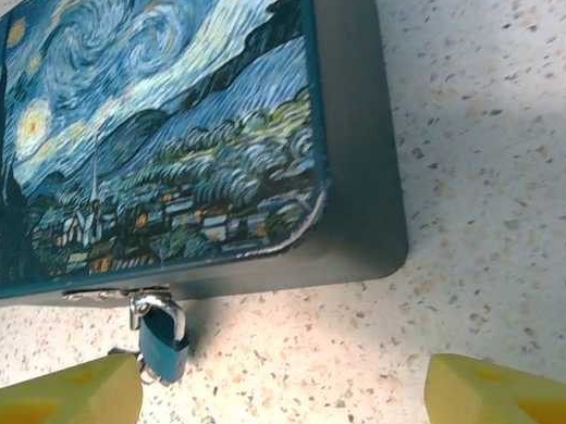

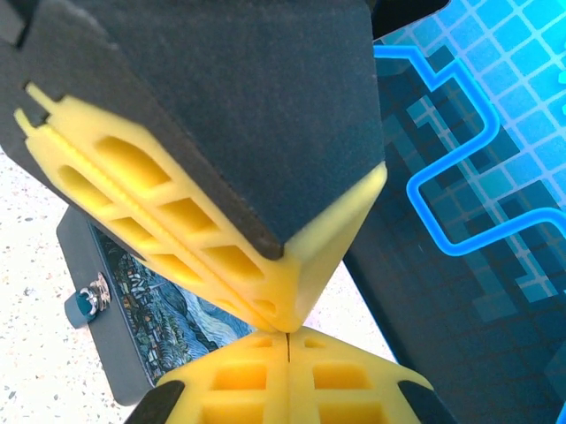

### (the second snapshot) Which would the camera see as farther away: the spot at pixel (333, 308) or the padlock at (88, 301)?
spot at pixel (333, 308)

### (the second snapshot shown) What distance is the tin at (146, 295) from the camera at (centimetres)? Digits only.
25.0

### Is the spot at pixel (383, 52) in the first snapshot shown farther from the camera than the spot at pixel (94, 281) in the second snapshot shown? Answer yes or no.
no

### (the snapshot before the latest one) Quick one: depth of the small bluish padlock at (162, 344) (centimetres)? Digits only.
16.2

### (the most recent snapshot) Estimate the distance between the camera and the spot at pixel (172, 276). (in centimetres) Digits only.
8.0

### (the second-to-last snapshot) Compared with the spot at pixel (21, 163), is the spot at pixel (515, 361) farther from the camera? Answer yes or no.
no

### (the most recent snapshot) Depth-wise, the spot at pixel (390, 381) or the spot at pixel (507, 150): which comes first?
spot at pixel (390, 381)

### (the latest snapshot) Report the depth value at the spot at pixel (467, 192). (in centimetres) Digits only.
47.2

